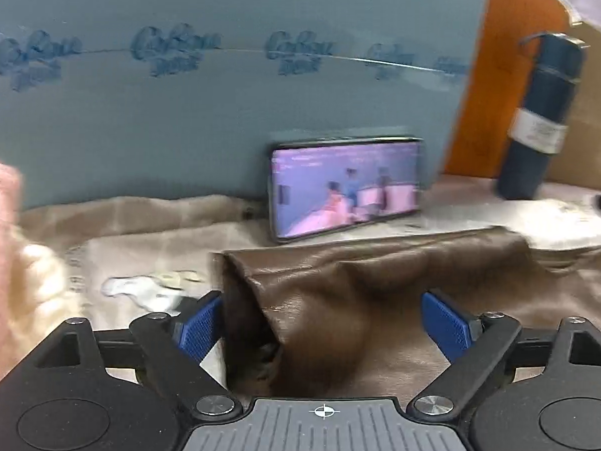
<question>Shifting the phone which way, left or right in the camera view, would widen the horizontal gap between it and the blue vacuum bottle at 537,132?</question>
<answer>Left</answer>
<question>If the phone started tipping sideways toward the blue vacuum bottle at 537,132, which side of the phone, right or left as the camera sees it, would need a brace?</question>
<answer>Right</answer>
